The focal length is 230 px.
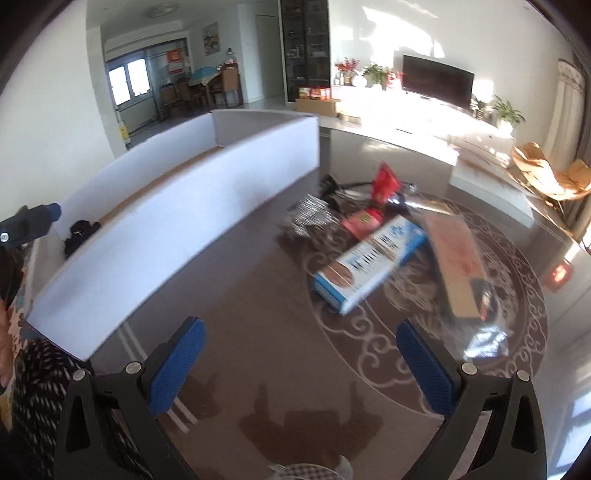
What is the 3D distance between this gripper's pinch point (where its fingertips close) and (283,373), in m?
0.07

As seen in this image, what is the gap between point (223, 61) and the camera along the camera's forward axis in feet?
10.40

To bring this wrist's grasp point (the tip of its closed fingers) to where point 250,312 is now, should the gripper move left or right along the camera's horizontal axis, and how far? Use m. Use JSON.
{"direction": "left", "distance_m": 0.047}

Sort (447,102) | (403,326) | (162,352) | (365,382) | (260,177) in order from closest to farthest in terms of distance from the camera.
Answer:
(162,352), (403,326), (365,382), (260,177), (447,102)

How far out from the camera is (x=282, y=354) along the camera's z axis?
0.564ft

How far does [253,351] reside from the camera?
0.17 metres

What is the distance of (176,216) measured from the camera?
0.638ft

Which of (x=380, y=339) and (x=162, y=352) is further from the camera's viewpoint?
(x=380, y=339)

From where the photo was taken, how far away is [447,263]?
20.8cm

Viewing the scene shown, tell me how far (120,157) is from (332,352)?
482 millimetres

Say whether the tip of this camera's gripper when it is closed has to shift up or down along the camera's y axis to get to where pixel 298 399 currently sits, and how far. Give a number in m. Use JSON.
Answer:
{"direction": "down", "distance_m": 0.078}

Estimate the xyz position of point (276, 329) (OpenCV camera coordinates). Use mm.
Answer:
(-21, 69, 187)

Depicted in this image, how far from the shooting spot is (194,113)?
361.9 cm

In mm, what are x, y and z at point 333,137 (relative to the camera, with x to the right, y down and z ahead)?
(78, -265, 485)

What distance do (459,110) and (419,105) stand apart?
1.619ft

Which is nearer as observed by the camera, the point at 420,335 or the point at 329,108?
the point at 420,335

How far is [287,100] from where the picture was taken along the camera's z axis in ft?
9.91

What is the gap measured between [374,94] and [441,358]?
299.4cm

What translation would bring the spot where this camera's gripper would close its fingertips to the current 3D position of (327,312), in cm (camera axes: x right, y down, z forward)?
(2.3, 1.8, 6.5)

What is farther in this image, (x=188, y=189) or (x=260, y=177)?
(x=260, y=177)

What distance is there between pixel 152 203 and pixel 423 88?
297.8cm

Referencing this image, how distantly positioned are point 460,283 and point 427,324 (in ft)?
0.21

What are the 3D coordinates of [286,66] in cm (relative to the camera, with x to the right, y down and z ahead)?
(-21.7, -282.3, 265.4)

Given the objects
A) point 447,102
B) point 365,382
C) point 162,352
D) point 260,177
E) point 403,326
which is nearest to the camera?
point 162,352

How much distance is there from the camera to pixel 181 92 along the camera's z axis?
335.6cm

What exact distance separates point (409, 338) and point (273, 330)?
0.13 m

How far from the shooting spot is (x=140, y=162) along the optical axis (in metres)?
0.35
